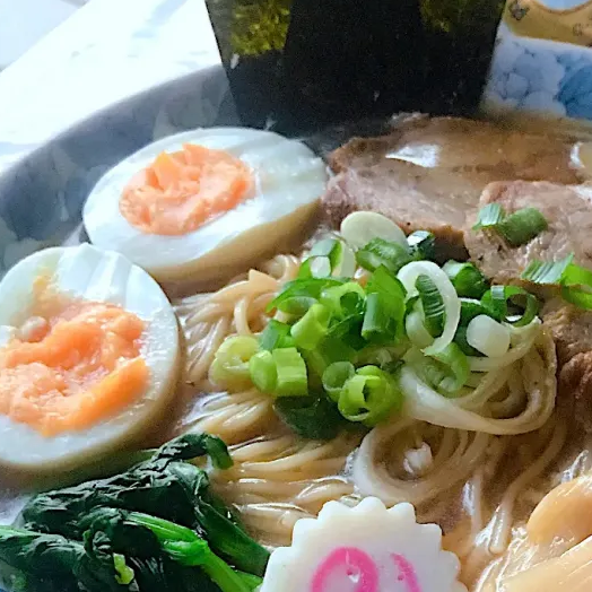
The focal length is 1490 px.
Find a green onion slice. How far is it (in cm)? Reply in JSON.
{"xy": [434, 302], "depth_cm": 29.6}
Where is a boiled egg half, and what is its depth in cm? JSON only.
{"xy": [208, 203], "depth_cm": 33.5}
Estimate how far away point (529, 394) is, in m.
0.304
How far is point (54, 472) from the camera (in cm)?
29.2
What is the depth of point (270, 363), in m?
0.300
